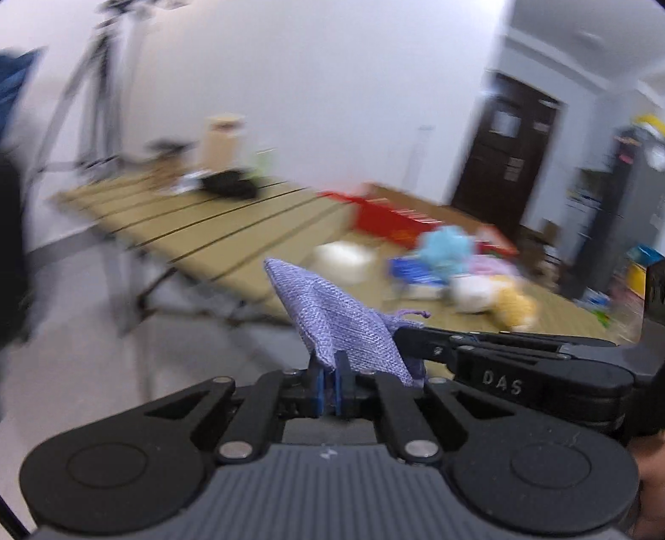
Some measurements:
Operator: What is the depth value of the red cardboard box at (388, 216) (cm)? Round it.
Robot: 57 centimetres.
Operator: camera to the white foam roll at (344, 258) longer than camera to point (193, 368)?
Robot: No.
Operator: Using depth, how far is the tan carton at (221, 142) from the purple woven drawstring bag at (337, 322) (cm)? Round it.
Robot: 66 centimetres.
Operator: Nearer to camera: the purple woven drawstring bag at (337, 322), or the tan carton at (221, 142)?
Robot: The purple woven drawstring bag.
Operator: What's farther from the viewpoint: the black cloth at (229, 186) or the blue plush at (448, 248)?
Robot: The black cloth.
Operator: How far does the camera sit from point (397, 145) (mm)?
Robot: 1677 millimetres.
